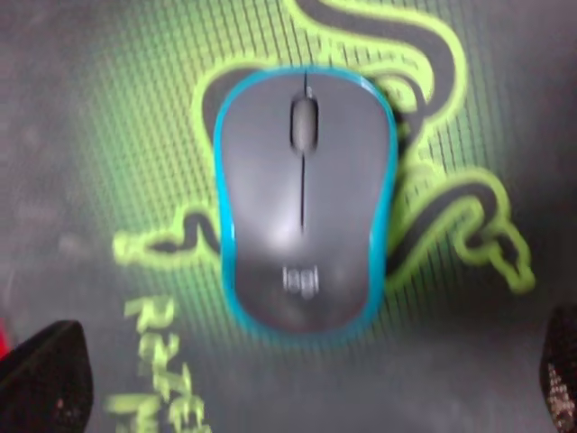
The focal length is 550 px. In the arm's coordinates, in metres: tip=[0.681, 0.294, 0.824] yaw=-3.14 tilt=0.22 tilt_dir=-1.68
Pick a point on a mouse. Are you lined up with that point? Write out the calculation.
Mouse: at (305, 137)
Spot straight below the gripper: (302, 294)
Error right in the image: about 0.001 m
Error up in the image: about 0.046 m
Image right, in the arm's axes = (cos(yaw), sin(yaw)) = (cos(-3.14), sin(-3.14)) = (-1.000, -0.002)
Image up, in the arm's axes = (-sin(yaw), cos(yaw)) = (0.002, -1.000)
Move = error right * image right + error up * image up = 0.001 * (-1.000, -0.002) + 0.046 * (0.002, -1.000) = (-0.001, -0.046) m
New position = tip + move = (0.681, 0.294) + (-0.001, -0.046) = (0.680, 0.248) m
Distance to move = sqrt((-0.001)^2 + (-0.046)^2) = 0.046 m
Lined up (within 0.02 m)? 0.046 >= 0.02, so no
